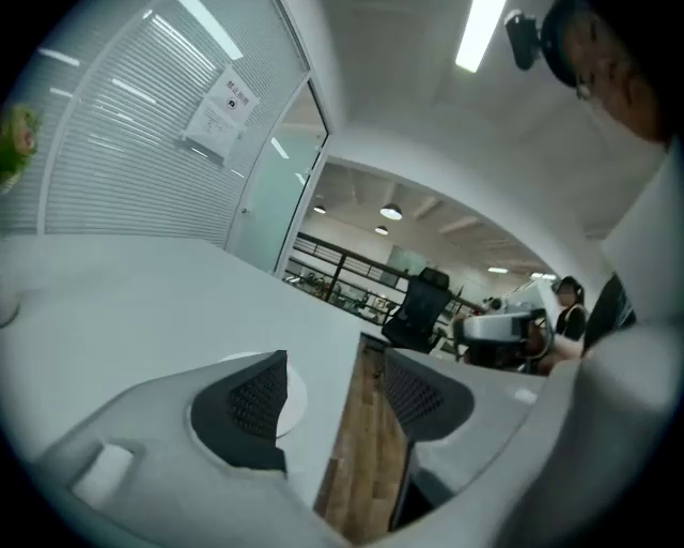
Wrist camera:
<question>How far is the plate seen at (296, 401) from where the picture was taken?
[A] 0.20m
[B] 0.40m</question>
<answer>[A] 0.20m</answer>
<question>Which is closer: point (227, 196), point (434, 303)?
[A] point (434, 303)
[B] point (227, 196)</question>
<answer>[B] point (227, 196)</answer>
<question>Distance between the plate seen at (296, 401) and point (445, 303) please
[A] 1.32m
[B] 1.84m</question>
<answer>[B] 1.84m</answer>
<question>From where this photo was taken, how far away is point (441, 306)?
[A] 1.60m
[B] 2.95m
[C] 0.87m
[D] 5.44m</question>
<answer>[A] 1.60m</answer>
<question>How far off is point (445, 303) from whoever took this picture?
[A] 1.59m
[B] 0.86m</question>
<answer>[A] 1.59m</answer>
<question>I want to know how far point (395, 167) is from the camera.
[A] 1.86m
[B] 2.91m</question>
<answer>[A] 1.86m</answer>
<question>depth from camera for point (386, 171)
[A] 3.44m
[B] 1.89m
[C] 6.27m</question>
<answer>[B] 1.89m</answer>
